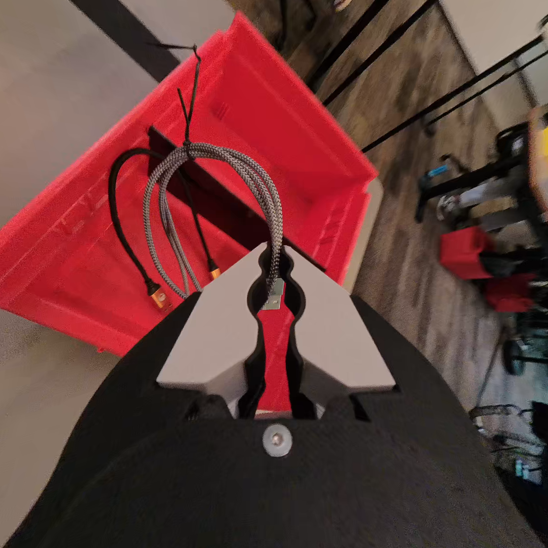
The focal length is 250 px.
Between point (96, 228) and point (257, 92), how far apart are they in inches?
8.44

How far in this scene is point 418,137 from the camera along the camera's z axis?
2214mm

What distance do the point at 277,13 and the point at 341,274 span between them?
1952mm

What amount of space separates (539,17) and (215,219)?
464.4cm

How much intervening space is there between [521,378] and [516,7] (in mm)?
4086

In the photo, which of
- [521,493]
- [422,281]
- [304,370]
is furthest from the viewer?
[422,281]

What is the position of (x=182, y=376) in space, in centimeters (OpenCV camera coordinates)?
(-2.4, 2.7, 6.6)

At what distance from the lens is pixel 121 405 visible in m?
0.060

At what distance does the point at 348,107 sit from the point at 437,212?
1228 mm

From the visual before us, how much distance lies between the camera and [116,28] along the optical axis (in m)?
0.260

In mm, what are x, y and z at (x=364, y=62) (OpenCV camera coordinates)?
(421, -971, 1111)

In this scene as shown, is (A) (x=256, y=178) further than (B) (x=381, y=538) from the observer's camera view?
Yes

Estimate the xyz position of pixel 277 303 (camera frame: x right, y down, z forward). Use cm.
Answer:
(0.3, 1.8, 14.9)

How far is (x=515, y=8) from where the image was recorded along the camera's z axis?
260.0 cm

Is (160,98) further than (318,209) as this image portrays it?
No

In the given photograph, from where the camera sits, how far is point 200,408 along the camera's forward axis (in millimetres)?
59

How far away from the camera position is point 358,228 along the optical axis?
0.879 ft

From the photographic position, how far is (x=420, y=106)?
231.0 cm

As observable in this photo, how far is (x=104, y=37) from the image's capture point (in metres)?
0.253

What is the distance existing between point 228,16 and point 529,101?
6459 millimetres

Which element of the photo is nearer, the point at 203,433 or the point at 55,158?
the point at 203,433

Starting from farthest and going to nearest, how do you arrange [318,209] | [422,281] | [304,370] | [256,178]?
[422,281] → [318,209] → [256,178] → [304,370]

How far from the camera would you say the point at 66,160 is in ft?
0.733
